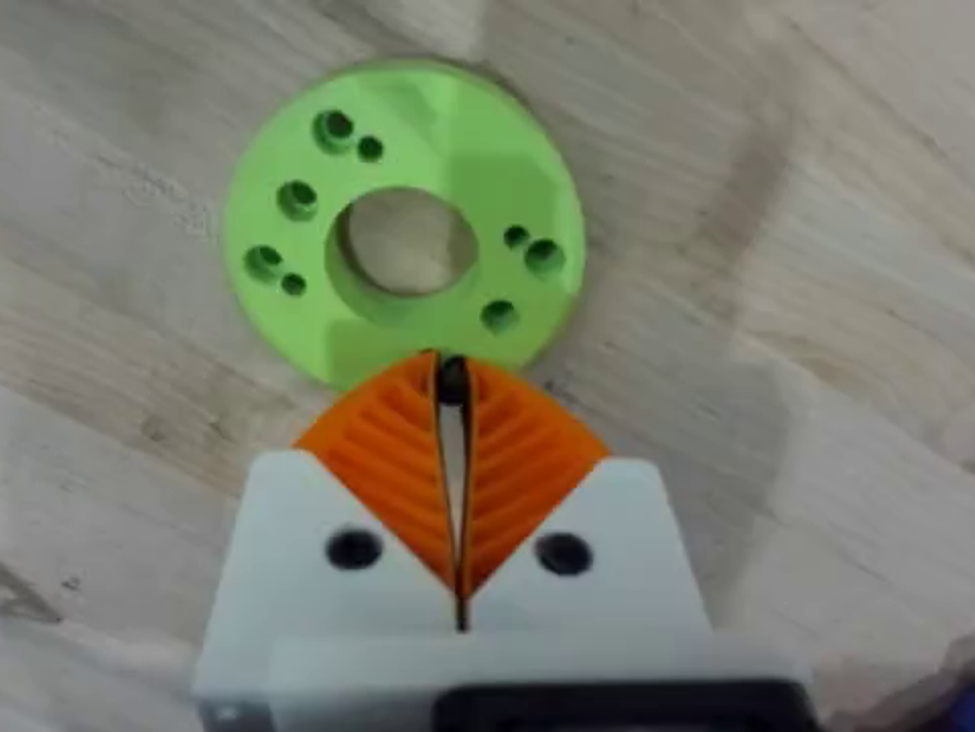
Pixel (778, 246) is 0.0 centimetres above the work surface.
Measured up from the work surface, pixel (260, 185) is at 3.3 centimetres.
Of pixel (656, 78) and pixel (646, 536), pixel (656, 78) is lower.
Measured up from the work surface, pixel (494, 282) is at 3.0 centimetres.
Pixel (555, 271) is 2.9 centimetres above the work surface.
